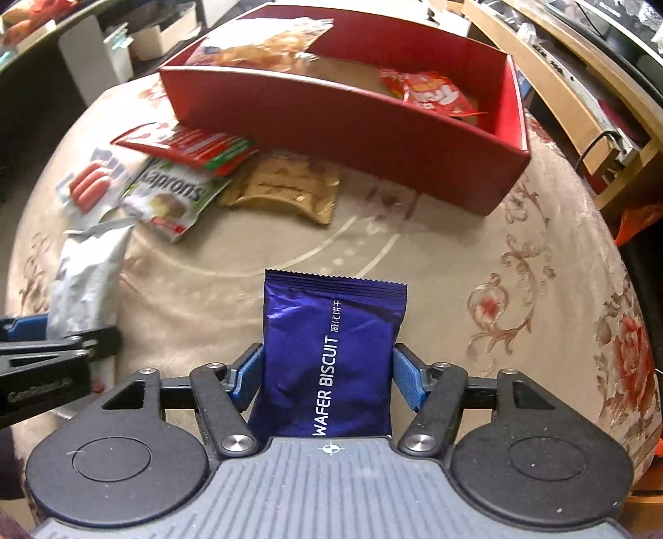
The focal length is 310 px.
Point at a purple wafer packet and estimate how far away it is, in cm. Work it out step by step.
Position in the image: (330, 332)
Edges: (264, 354), (391, 368)
Span in the image = √((391 - 264)² + (368 - 354)²) = 128 px
Real span ≈ 5.5 cm
Depth = focal length · real span / span in the image = 310 · 5.5 / 128 = 13.3 cm
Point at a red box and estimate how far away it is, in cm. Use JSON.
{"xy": [461, 163], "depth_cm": 17.2}
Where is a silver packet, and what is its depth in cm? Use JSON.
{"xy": [86, 285], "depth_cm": 14.6}
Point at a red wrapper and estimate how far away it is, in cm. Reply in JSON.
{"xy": [219, 154], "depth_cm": 19.7}
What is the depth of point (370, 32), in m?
0.25
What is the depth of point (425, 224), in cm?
20.2
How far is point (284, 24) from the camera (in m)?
0.19
